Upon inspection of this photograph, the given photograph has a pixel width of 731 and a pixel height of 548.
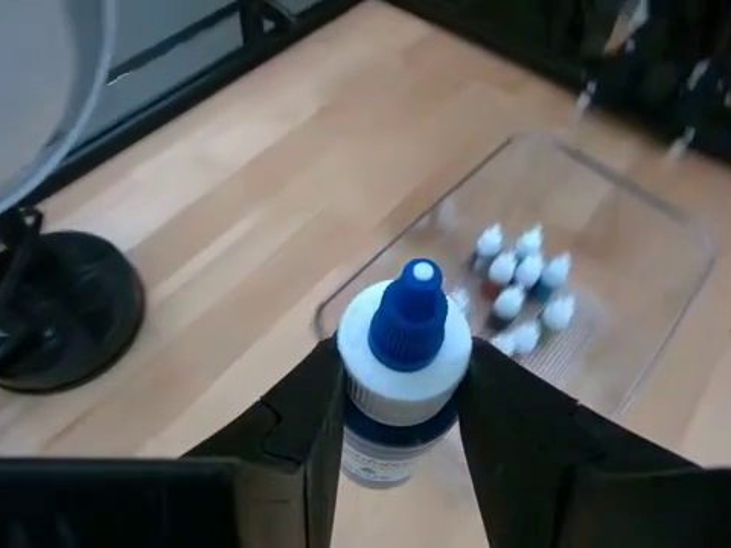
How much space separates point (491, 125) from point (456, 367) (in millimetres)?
487

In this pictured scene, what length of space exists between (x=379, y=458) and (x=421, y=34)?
62.0cm

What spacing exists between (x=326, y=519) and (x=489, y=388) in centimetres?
3.5

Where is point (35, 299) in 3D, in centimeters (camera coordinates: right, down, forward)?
(-23.6, 1.8, 33.9)

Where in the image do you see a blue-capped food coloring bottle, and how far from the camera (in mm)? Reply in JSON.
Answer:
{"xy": [405, 373], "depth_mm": 91}

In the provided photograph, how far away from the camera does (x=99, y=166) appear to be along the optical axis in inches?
17.91

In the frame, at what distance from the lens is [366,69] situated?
22.54 inches

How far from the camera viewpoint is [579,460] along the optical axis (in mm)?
60

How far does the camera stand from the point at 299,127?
0.508 metres

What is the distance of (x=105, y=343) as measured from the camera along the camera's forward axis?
0.336 metres

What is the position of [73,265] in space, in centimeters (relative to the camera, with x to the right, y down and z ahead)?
(-22.2, -0.6, 36.3)

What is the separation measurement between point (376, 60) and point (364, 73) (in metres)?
0.032

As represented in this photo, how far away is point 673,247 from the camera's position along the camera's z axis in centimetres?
45.5

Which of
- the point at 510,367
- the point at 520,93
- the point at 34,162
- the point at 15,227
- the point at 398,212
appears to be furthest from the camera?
the point at 520,93

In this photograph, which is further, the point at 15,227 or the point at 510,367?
the point at 15,227

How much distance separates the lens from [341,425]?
0.314 ft

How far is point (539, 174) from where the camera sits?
1.620 ft

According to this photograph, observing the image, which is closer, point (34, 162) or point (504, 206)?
point (34, 162)
